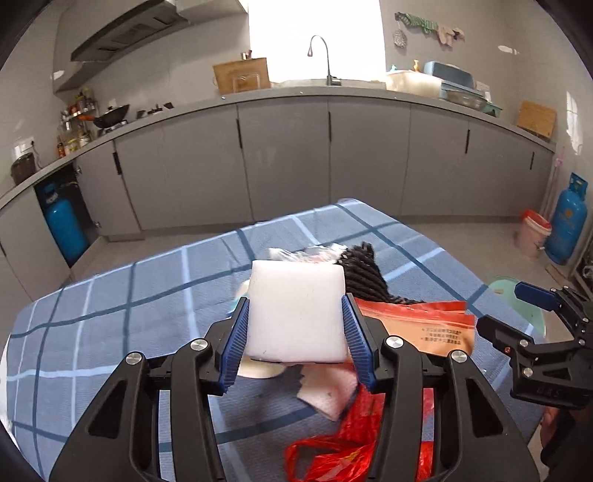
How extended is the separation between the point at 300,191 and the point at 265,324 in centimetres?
109.8

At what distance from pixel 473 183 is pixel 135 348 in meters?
1.650

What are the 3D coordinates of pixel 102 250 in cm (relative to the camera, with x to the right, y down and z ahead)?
(-145.8, 5.0, 130.0)

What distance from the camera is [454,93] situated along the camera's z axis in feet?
2.783

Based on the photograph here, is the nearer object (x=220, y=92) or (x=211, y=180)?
(x=211, y=180)

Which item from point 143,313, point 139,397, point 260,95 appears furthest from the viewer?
point 260,95

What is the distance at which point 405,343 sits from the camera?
2.85 inches

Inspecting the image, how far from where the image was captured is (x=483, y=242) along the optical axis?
1.078 metres

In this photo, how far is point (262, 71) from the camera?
1.124 metres

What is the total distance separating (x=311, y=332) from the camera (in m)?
0.109

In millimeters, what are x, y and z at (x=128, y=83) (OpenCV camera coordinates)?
(-1343, -1296, 1140)

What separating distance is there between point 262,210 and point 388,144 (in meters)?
0.747

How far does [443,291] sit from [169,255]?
42.7 cm

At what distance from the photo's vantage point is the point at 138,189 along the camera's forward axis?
1.127 m

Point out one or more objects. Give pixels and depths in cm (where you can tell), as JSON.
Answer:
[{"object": "grey cabinets", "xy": [289, 159], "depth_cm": 106.4}, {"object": "white foam block", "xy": [295, 312], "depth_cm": 11.5}, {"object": "pink bucket", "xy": [534, 234]}, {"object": "blue gas cylinder", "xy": [567, 223]}, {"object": "orange-red packet", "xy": [426, 326], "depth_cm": 15.5}, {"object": "blue checked table", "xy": [111, 308], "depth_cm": 25.6}]

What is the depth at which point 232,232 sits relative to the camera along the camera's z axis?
1.295ft

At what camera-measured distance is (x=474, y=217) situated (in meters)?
1.209

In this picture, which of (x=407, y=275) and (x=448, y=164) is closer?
(x=407, y=275)
